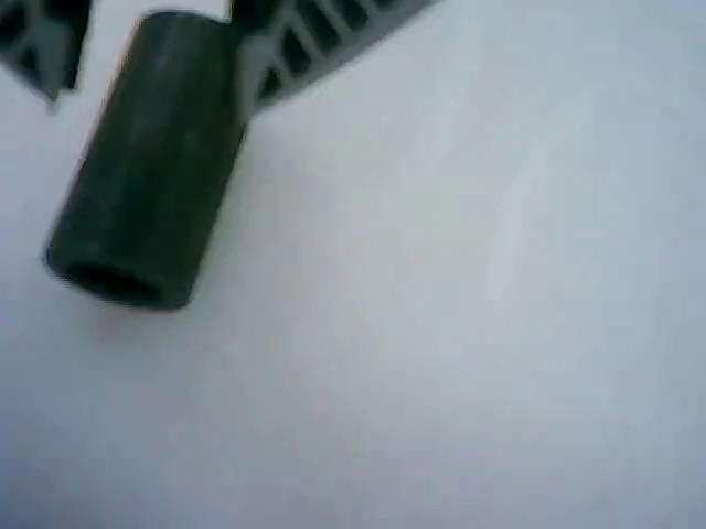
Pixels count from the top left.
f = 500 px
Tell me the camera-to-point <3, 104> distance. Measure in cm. About 15.5 centimetres
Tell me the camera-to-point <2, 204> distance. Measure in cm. About 16.5 centimetres
